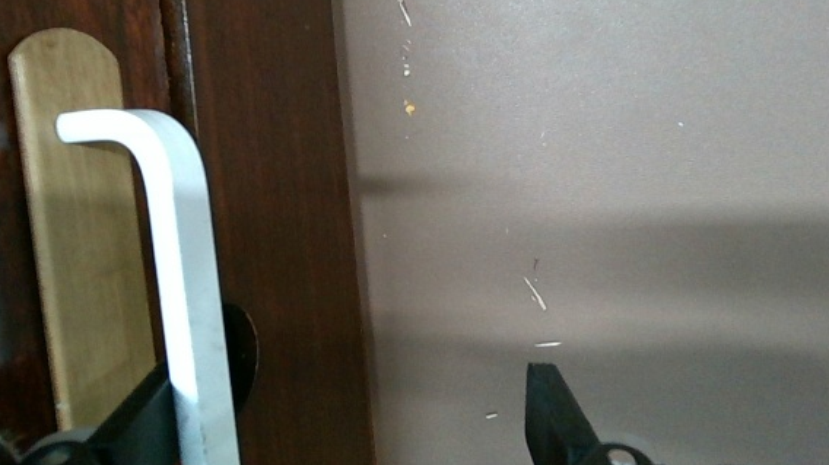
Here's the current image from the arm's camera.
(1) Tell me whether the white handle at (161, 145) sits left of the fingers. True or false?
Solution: True.
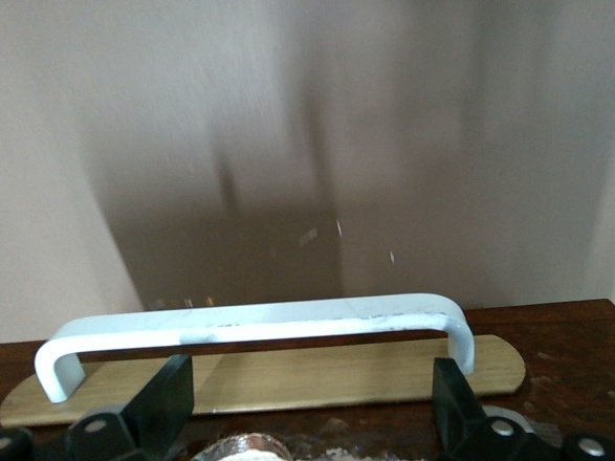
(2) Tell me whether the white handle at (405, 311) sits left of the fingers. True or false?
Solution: False.
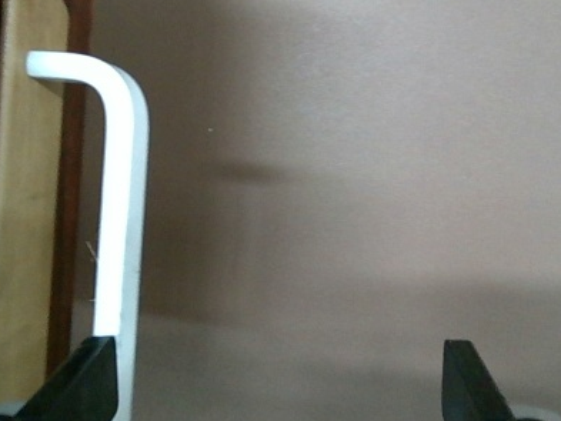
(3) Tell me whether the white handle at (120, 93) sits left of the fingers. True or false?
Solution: True.
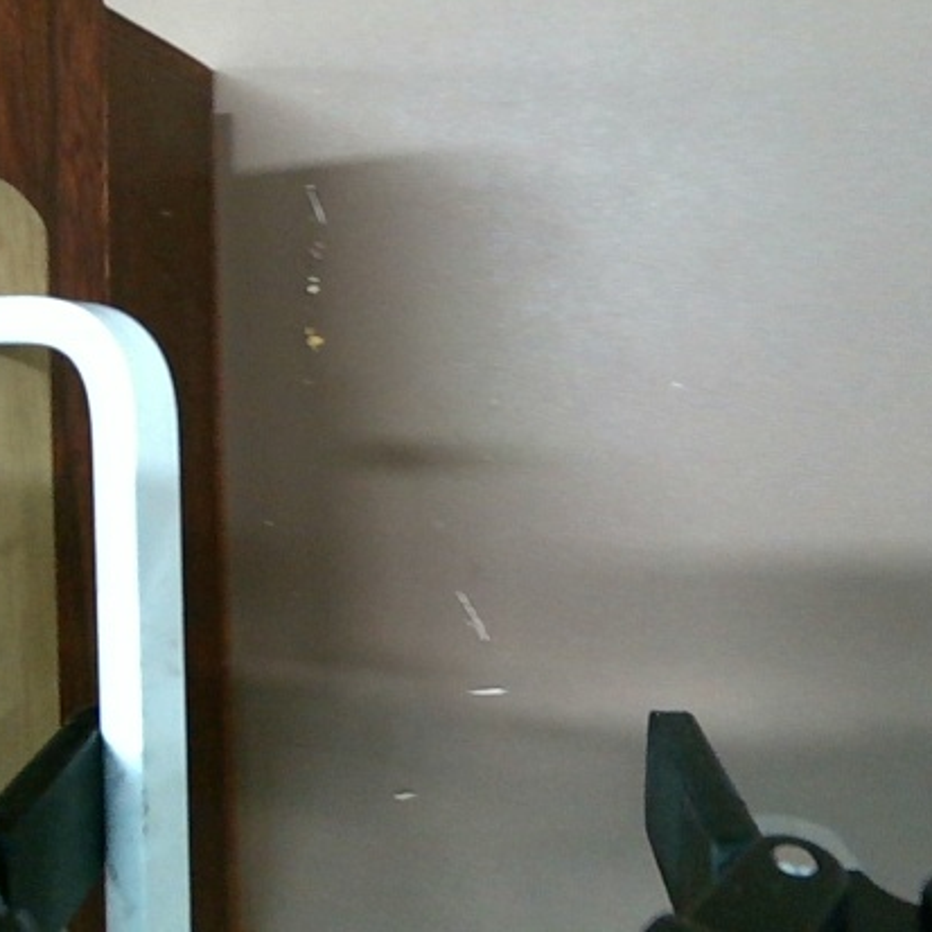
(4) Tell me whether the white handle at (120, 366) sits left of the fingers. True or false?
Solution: True.
